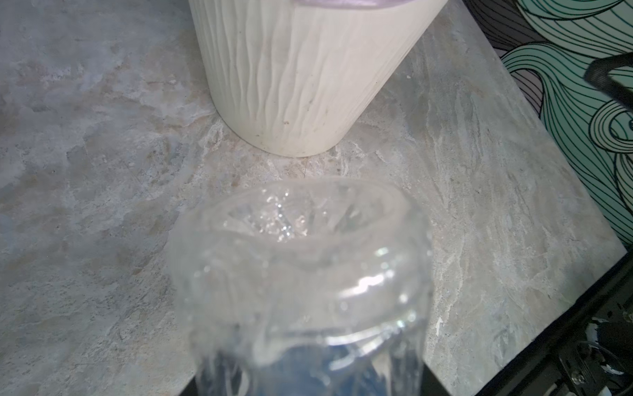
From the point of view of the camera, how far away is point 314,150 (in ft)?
1.046

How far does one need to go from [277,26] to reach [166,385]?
296mm

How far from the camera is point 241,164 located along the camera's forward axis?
30.4 centimetres

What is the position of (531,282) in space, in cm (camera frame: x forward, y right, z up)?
(38.2, 34.7, -12.8)

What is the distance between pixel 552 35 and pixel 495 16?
14.7 cm

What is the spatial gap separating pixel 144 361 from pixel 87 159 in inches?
8.20

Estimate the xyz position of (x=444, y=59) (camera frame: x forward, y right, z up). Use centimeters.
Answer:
(52.3, 27.6, 27.8)

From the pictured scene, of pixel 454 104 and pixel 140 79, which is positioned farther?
pixel 454 104

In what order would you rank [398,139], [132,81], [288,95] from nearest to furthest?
[288,95] → [132,81] → [398,139]

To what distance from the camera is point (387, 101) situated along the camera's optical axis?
426 millimetres

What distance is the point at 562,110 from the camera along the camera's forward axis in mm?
574

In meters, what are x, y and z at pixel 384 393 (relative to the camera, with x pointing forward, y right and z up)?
(0.079, 0.023, -0.063)

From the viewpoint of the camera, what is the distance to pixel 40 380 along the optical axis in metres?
0.186

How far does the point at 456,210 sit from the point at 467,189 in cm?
5.3

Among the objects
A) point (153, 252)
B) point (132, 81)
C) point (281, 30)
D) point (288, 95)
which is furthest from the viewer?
point (132, 81)

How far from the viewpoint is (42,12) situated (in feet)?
0.966

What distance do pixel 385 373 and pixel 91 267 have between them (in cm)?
27.9

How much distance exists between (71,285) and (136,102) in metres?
0.203

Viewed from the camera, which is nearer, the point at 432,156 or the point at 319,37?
the point at 319,37

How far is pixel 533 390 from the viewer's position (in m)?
0.314

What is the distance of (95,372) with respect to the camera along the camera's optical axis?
0.648 ft

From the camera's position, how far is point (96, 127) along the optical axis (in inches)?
10.52

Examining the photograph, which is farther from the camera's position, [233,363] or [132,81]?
[132,81]
